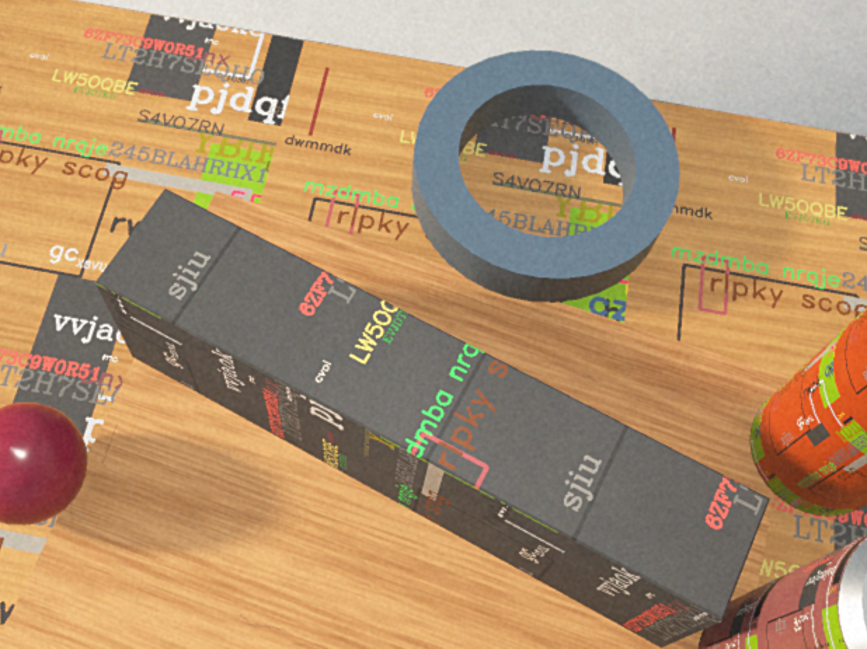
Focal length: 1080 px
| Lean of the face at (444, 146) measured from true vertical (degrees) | 90 |
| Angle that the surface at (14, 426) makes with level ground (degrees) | 20 |
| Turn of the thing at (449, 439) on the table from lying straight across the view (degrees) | 28 |
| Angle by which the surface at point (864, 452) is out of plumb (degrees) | 0 |
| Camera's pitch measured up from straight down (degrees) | 23 |
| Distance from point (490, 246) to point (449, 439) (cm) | 11.1 |
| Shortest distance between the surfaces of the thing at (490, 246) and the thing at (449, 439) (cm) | 5.6 |
